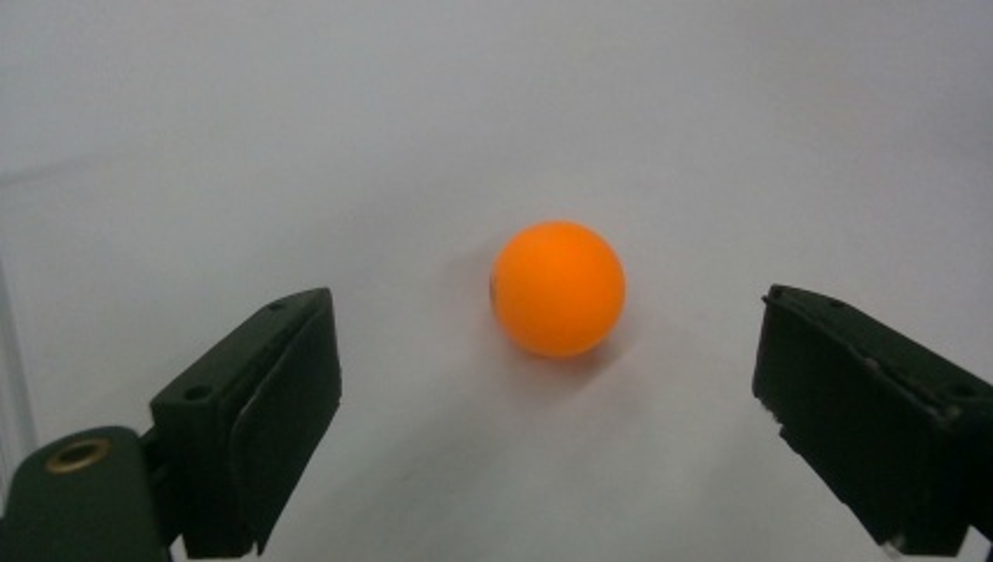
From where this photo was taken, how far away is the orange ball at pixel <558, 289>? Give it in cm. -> Around 13.7 cm.
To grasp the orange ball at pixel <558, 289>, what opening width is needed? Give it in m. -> Around 0.038 m.
